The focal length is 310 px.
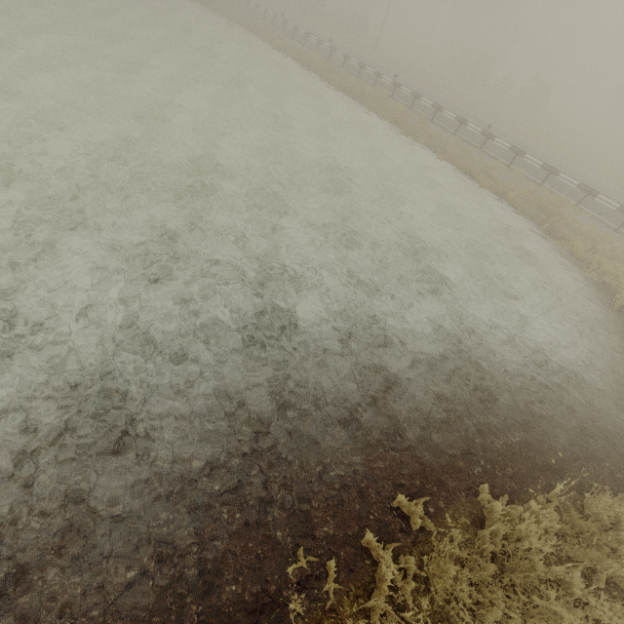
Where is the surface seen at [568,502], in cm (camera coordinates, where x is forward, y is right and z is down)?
(523, 431, 320)

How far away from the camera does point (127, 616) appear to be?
325 centimetres

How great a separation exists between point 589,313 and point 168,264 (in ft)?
39.7

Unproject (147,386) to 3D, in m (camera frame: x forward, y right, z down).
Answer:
(4.96, -2.61, 1.19)

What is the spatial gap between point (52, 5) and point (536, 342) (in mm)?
32230

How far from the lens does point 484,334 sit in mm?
7777

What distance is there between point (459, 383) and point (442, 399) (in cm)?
69

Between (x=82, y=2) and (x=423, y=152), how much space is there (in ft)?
85.8

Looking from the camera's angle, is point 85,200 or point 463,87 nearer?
point 85,200

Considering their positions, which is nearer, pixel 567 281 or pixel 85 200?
pixel 85 200

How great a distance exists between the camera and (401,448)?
17.1ft

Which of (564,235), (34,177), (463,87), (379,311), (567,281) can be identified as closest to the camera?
(379,311)

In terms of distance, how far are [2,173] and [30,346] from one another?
6026 mm

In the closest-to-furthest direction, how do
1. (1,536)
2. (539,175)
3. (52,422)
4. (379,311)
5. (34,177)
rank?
(1,536) < (52,422) < (379,311) < (34,177) < (539,175)

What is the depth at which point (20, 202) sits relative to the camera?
7320mm

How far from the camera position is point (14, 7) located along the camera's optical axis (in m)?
17.7

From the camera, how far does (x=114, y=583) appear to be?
3.40m

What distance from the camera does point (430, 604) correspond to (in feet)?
12.7

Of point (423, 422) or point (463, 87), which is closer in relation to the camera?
point (423, 422)

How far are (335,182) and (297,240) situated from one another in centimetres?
461

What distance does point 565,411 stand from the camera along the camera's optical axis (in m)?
6.64
